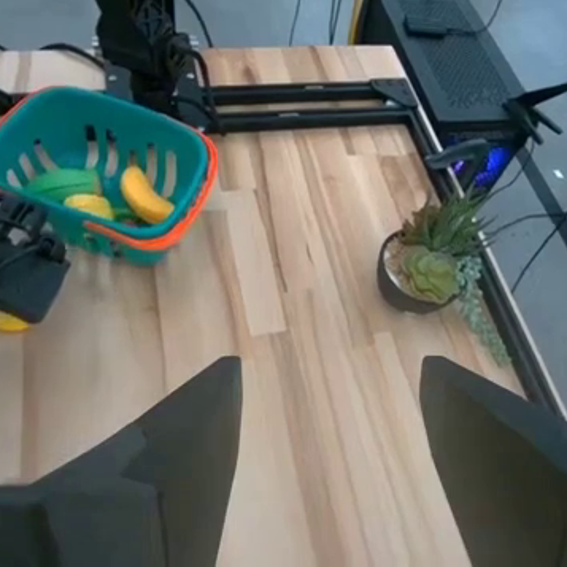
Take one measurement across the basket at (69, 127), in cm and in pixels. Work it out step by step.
True size ≈ 23.4 cm
Opposite edges: (0, 121), (194, 217)
Size in pixels = sqrt((194 - 0)^2 + (217 - 121)^2) = 216 px
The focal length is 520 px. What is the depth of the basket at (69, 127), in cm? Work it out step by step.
Depth = focal length * true size / size in pixels = 520 * 23.4 / 216 = 56.3 cm
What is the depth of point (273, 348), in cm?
56.7
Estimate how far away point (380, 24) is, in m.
1.24
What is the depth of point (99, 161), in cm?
62.9
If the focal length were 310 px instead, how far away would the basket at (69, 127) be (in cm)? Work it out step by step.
Depth = focal length * true size / size in pixels = 310 * 23.4 / 216 = 33.6 cm
